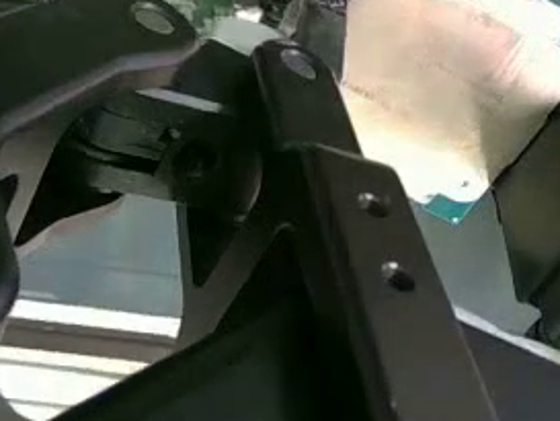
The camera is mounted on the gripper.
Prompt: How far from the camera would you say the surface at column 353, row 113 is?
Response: The camera is 149mm from the surface at column 353, row 113.

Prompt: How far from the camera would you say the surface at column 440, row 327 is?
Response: The camera is 75mm from the surface at column 440, row 327.

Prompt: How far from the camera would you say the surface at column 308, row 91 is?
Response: The camera is 104mm from the surface at column 308, row 91.

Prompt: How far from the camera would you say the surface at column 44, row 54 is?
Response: The camera is 90mm from the surface at column 44, row 54.

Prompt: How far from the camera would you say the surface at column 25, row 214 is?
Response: The camera is 96mm from the surface at column 25, row 214.

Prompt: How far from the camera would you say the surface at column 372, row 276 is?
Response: The camera is 77mm from the surface at column 372, row 276.

